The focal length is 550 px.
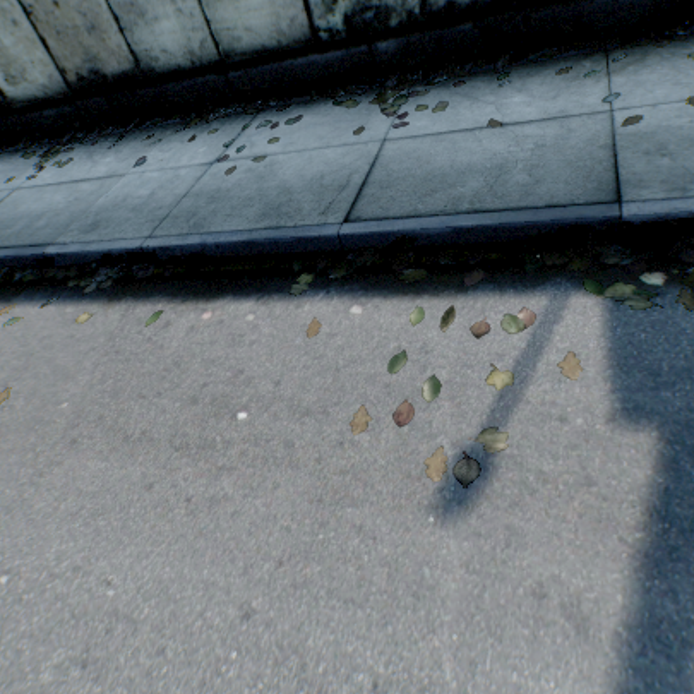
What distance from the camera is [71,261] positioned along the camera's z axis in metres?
5.17

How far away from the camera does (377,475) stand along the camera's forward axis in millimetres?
2704

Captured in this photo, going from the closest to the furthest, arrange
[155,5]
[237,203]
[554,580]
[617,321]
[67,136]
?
[554,580] → [617,321] → [237,203] → [155,5] → [67,136]

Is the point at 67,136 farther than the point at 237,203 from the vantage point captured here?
Yes

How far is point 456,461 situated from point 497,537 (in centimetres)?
42

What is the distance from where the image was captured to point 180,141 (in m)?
6.48

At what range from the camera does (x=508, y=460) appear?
2578 millimetres

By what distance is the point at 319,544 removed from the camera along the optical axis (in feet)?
8.28

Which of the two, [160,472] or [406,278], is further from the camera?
[406,278]

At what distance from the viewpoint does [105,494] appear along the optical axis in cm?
308

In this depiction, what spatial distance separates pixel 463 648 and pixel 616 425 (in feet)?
4.00

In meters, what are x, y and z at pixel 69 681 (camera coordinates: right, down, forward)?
(-1.19, 1.44, 2.37)

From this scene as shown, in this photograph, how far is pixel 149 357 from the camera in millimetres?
3899

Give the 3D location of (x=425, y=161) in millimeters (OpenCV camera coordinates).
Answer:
(645, -1521, 4486)

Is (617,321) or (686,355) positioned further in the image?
(617,321)

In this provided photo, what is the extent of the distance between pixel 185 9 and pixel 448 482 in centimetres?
616

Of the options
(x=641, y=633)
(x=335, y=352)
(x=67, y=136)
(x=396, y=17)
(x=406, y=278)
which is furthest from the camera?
(x=67, y=136)

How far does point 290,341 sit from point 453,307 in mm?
1075

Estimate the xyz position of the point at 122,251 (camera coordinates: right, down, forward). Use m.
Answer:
(-1.99, -0.85, 4.86)

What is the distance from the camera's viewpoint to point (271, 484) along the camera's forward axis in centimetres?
283

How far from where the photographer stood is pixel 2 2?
6.72 meters

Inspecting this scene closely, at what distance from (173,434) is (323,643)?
5.15ft

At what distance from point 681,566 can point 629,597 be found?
23 cm
